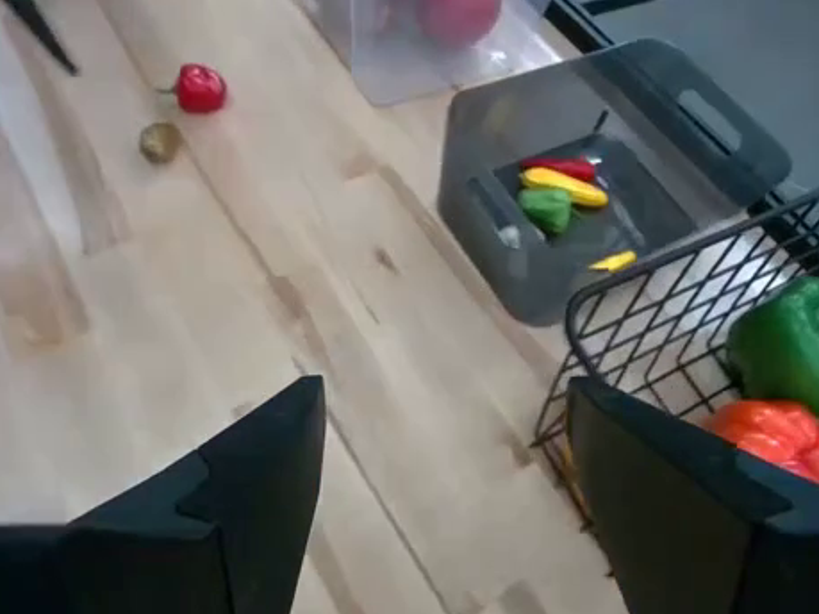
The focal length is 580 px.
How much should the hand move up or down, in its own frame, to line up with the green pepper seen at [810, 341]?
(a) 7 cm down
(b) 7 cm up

a

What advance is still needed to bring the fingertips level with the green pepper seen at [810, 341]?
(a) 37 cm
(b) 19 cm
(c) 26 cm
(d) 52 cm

b

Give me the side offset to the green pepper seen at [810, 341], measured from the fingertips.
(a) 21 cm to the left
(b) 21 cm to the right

b

